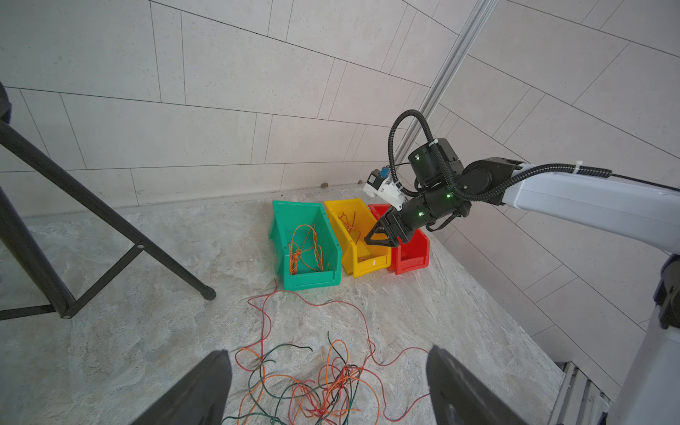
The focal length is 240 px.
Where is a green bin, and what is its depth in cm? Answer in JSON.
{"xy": [294, 214], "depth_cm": 54.6}
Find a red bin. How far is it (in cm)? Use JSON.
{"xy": [407, 261], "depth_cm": 58.4}
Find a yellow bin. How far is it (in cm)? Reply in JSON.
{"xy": [352, 220], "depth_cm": 65.6}
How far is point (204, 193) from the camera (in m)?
0.574
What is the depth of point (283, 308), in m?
0.439
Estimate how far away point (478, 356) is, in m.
0.520
